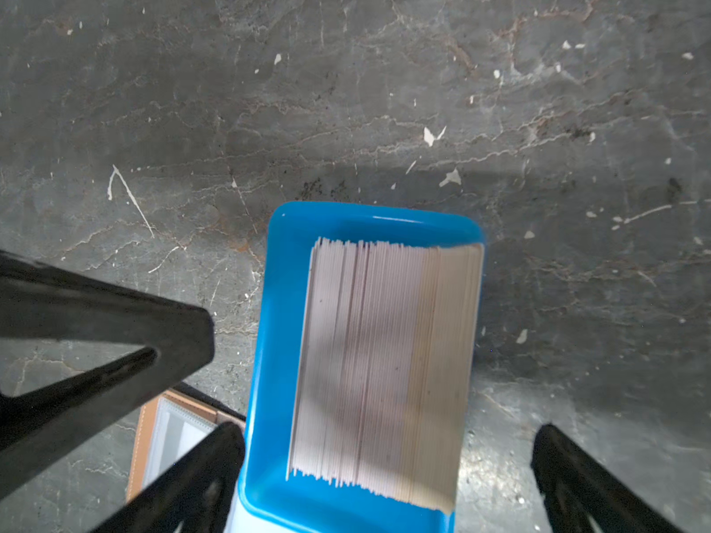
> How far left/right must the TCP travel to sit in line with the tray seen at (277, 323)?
For the fingers to line up with the tray seen at (277, 323), the hand should shift 53 mm to the left.
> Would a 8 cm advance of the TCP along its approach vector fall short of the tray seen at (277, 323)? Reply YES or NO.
NO
